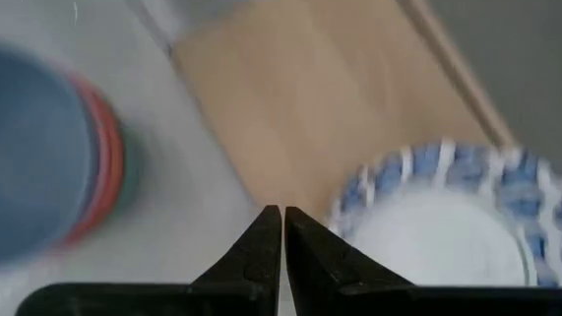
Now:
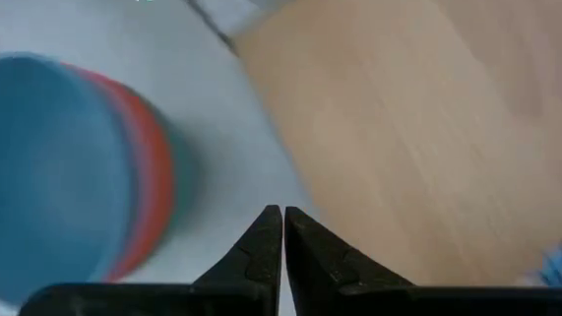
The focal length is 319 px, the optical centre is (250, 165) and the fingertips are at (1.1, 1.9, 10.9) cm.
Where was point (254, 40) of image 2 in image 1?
[190, 51]
